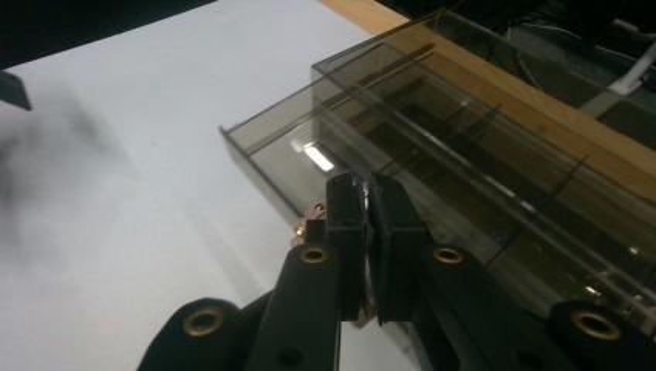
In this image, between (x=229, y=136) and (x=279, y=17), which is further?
(x=279, y=17)

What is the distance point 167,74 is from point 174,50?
0.161 ft

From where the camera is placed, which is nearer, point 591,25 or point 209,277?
point 209,277

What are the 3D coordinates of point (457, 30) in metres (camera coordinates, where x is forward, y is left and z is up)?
(0.262, -0.101, 0.121)

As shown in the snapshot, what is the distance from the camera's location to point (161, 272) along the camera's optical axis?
0.242m

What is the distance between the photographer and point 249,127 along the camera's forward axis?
199mm

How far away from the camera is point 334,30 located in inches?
17.21

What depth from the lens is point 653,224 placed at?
0.228 meters

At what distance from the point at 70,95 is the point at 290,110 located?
0.952 ft

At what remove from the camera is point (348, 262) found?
0.262 feet

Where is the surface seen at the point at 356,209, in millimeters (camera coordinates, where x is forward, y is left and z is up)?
(87, -7, -6)

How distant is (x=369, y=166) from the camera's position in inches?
9.25

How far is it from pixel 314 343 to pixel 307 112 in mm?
193

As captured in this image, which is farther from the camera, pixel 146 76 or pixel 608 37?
pixel 608 37

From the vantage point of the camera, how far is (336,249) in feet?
0.241

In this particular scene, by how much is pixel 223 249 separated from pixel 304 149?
117 mm

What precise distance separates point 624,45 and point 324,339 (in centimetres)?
206.0

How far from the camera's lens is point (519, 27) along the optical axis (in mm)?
1630

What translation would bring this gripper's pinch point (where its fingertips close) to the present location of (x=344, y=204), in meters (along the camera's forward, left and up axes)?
(-0.023, 0.004, 0.001)

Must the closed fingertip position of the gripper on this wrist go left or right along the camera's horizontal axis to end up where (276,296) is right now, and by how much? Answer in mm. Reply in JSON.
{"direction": "left", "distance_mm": 18}

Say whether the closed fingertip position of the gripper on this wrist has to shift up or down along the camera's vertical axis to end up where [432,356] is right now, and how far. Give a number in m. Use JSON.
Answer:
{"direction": "down", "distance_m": 0.028}

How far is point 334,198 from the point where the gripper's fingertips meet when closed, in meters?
0.021

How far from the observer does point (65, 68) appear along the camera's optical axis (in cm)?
38.1

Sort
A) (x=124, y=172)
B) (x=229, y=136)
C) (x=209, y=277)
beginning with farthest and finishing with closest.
1. (x=124, y=172)
2. (x=209, y=277)
3. (x=229, y=136)

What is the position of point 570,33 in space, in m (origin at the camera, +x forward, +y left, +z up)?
(1.570, -1.141, 0.716)

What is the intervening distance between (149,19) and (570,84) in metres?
0.498

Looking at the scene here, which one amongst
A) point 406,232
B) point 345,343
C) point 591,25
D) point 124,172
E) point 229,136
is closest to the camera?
point 406,232
